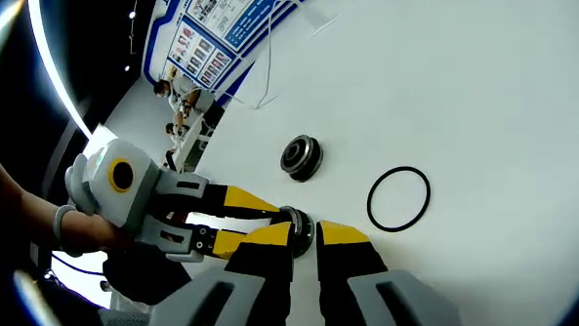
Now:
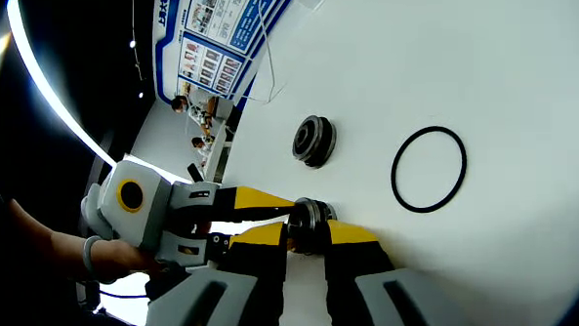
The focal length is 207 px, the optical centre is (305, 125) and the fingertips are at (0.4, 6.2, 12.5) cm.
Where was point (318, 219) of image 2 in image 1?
[299, 226]
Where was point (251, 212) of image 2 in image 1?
[238, 211]
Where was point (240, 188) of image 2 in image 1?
[231, 187]
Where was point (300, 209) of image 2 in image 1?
[283, 215]
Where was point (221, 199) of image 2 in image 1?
[209, 194]
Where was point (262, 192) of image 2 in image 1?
[251, 195]
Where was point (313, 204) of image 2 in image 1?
[297, 213]
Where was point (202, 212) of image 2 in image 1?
[187, 202]
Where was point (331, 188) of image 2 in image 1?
[312, 201]
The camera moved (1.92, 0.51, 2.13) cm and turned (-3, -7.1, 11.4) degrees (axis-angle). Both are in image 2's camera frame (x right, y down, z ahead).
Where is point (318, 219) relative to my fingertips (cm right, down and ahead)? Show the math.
In image 1: (299, 226)
Lens distortion: small
Corrected for the turn = (299, 226) rotated by (3, 7.1, -11.4) degrees = (343, 211)
Disparity in x = 343 - 318 = 25 px
Pixels from centre = 343 - 305 = 38 px
Depth = (focal length * move right - pixels from centre * move ahead) / disparity = (207 * 1.92 - 38 * 2.13) / 25 = (397.44 - 80.94) / 25 = 316.5 / 25 = 12.7 cm
Right of the camera ~ 0.8 cm
Down from the camera ~ 6.1 cm
From the fingertips = (right, down, depth) - fingertips = (0.8, 6.1, 12.7) - (0.4, 6.2, 12.5) = (0.4, -0.1, 0.2) cm
Between the fingers? yes
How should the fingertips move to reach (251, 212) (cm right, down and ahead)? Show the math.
In image 1: (238, 211)
Lens distortion: small
Corrected for the turn = (238, 211) rotated by (3, 7.1, -11.4) degrees = (282, 205)
Disparity in x = 282 - 251 = 31 px
Pixels from centre = 282 - 305 = -23 px
Depth = (focal length * move right - pixels from centre * move ahead) / disparity = (207 * 1.92 - (-23) * 2.13) / 31 = (397.44 - (-48.99)) / 31 = 446.43 / 31 = 14.4 cm
Right of the camera ~ -4.1 cm
Down from the camera ~ 6.6 cm
From the fingertips = (right, down, depth) - fingertips = (-4.1, 6.6, 14.4) - (0.4, 6.2, 12.5) = (-4.5, 0.4, 1.9) cm
Between the fingers? no
